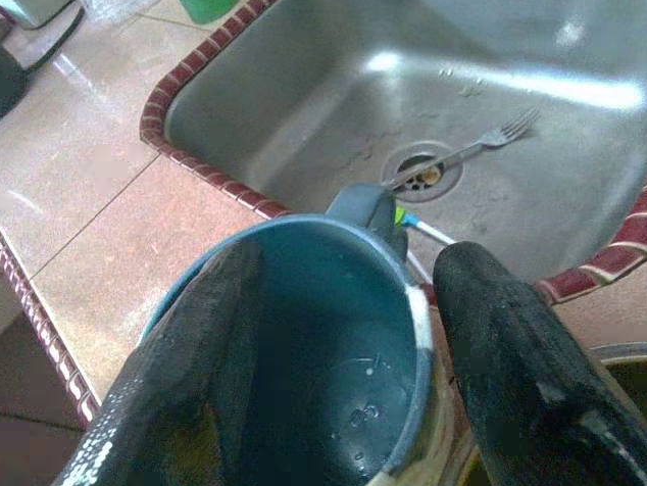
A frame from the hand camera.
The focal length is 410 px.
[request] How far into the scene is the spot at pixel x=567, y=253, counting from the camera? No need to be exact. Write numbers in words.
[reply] Fourteen inches
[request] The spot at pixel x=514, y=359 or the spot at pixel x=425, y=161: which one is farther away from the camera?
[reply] The spot at pixel x=425, y=161
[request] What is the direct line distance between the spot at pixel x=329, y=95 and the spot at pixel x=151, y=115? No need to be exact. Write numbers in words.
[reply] Nine inches
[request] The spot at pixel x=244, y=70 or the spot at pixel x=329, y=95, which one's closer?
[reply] The spot at pixel x=244, y=70
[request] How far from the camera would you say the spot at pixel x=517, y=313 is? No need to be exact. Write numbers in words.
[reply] Three inches
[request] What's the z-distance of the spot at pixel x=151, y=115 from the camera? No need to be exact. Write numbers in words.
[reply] Fifteen inches
